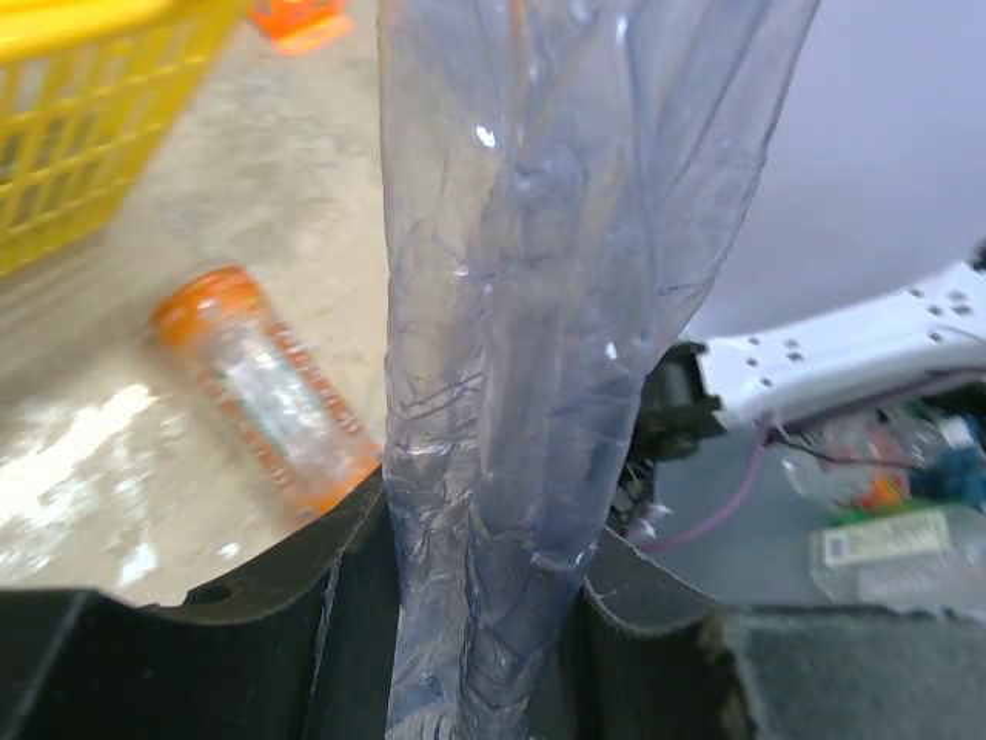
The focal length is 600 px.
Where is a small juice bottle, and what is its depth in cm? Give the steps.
Pixel: (217, 322)
Edge pixels: (228, 419), (309, 355)
Apparent size = sqrt((309 - 228)**2 + (419 - 355)**2) = 103 px
Actual size ~ 6.0 cm
Depth = focal length * actual size / apparent size = 600 * 6.0 / 103 = 35.0 cm
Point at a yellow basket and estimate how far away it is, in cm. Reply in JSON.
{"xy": [97, 73], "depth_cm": 21.7}
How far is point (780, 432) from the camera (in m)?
0.804
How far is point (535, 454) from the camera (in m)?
0.083
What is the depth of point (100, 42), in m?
0.164
